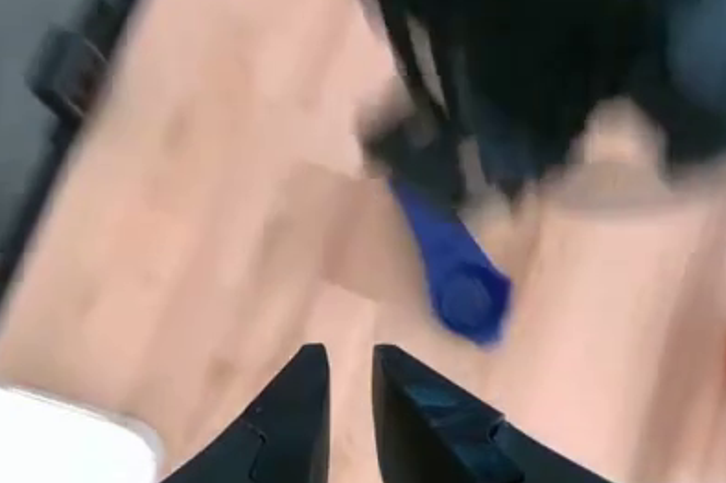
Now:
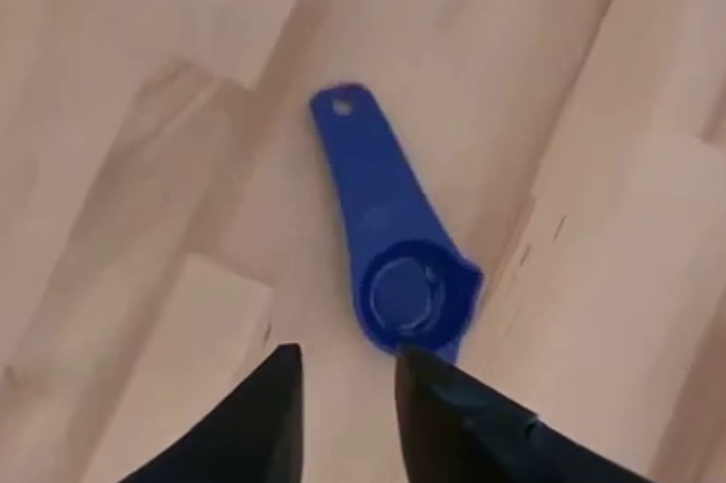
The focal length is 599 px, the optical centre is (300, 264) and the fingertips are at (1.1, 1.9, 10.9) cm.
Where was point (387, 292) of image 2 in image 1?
[453, 297]
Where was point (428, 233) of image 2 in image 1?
[475, 258]
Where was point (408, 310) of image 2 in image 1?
[466, 307]
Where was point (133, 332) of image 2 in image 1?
[290, 333]
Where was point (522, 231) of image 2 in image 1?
[536, 253]
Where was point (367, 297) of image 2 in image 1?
[441, 302]
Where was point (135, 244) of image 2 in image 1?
[287, 277]
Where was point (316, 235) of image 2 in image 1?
[404, 264]
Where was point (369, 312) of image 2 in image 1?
[443, 310]
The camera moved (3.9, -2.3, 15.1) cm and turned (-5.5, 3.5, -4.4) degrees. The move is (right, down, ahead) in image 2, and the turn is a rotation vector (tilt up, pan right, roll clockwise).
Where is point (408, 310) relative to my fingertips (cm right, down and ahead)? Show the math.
Match in image 1: (466, 307)
Lens distortion: small
With the camera's turn undone = (466, 307) rotated by (5.5, -3.5, 4.4) degrees = (425, 260)
Shift in y = 260 - 310 = -50 px
Pixels from centre = 260 - 264 = -4 px
Depth = (focal length * move down - pixels from centre * move ahead) / shift = (599 * (-2.3) - (-4) * 15.1) / (-50) = (-1377.7 - (-60.4)) / (-50) = -1317.3 / (-50) = 26.3 cm
Right of the camera = (x - centre x) * depth / focal length = (408 - 300) * 26.3 / 599 = 4.7 cm
Down from the camera = (y - centre y) * depth / focal length = (310 - 264) * 26.3 / 599 = 2.0 cm
Offset = (right, down, depth) - fingertips = (4.7, 2.0, 26.3) - (1.1, 1.9, 10.9) = (3.6, 0.1, 15.4) cm
Between the fingers? no
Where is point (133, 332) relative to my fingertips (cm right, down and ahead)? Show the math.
Match in image 1: (290, 333)
Lens distortion: small
With the camera's turn undone = (290, 333) rotated by (5.5, -3.5, 4.4) degrees = (250, 273)
Shift in x = 250 - 133 = 117 px
Pixels from centre = 250 - 300 = -50 px
Depth = (focal length * move right - pixels from centre * move ahead) / shift = (599 * 3.9 - (-50) * 15.1) / 117 = (2336.1 - (-755)) / 117 = 3091.1 / 117 = 26.4 cm
Right of the camera = (x - centre x) * depth / focal length = (133 - 300) * 26.4 / 599 = -7.4 cm
Down from the camera = (y - centre y) * depth / focal length = (332 - 264) * 26.4 / 599 = 3.0 cm
Offset = (right, down, depth) - fingertips = (-7.4, 3.0, 26.4) - (1.1, 1.9, 10.9) = (-8.5, 1.1, 15.5) cm
Between the fingers? no
